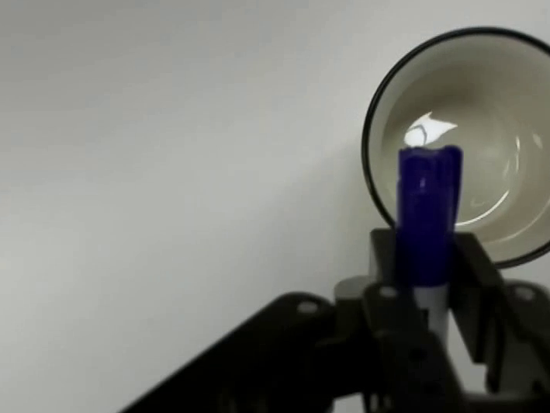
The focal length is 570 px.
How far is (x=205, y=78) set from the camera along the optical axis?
328 mm

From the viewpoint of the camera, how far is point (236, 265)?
32.6cm

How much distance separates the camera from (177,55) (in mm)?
330

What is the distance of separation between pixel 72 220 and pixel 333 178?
0.500 ft

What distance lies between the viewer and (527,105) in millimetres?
258

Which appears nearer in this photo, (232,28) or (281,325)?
(281,325)

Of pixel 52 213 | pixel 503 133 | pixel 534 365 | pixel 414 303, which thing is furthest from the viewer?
pixel 52 213

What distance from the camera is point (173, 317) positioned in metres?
0.331

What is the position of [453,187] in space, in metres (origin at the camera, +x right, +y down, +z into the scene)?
(0.049, -0.005, 0.154)

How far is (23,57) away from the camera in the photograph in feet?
1.124

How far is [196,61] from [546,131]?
0.192 m

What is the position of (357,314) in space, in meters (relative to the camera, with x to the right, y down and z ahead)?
(0.019, 0.024, 0.127)

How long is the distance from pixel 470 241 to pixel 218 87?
0.208 metres

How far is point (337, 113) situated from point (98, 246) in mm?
156

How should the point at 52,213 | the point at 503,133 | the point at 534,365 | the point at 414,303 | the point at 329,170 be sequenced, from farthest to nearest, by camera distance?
the point at 52,213
the point at 329,170
the point at 503,133
the point at 414,303
the point at 534,365

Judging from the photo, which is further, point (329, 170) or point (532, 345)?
point (329, 170)

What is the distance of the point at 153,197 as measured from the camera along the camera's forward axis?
0.333m

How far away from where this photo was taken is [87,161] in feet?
1.109

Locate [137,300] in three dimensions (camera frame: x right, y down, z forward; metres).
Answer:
(-0.078, 0.054, 0.334)

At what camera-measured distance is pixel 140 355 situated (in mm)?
334

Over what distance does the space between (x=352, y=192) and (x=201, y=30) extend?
0.126 metres

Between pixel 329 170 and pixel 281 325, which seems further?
pixel 329 170

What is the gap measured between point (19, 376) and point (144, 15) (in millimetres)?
220
